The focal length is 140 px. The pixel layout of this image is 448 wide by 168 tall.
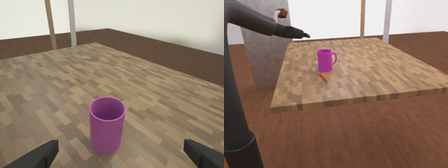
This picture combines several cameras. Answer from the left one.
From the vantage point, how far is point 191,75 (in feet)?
8.13

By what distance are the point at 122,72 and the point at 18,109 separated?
1.584 feet

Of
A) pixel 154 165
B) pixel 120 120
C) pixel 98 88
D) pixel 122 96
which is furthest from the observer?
pixel 98 88

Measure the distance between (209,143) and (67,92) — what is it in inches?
19.42

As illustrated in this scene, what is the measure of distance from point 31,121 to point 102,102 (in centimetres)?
22.9

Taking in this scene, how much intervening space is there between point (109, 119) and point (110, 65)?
0.46 meters

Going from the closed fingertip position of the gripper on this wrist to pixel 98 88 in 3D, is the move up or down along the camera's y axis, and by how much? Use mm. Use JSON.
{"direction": "up", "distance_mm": 31}

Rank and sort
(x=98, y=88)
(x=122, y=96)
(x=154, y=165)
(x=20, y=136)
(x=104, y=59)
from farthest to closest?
(x=104, y=59) > (x=98, y=88) > (x=122, y=96) > (x=20, y=136) > (x=154, y=165)

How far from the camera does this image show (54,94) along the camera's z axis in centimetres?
52.7

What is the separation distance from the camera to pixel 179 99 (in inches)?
21.68

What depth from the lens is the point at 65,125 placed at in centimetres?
40.2

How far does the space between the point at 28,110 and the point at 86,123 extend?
20.0cm

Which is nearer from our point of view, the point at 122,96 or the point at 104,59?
the point at 122,96

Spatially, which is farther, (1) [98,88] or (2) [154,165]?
(1) [98,88]

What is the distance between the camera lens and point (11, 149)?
0.33 meters

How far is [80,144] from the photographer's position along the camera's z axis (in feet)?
1.16

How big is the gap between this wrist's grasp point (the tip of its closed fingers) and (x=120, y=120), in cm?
18.7

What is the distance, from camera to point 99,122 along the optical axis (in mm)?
284

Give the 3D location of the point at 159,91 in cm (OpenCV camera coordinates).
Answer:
(20.7, 3.3, 59.2)

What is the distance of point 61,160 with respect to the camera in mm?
315

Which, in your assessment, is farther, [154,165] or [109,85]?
[109,85]

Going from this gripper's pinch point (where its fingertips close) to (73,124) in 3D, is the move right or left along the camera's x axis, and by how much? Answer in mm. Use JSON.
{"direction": "left", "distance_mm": 121}

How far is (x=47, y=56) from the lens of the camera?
85.7 centimetres

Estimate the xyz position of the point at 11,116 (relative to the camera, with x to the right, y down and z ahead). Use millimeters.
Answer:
(-307, 100, 419)

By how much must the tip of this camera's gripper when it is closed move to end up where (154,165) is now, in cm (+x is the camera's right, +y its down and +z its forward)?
(9.1, 14.0, 20.9)

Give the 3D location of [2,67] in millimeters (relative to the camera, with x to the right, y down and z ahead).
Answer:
(-552, -84, 694)

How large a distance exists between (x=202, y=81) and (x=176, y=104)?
0.925 ft
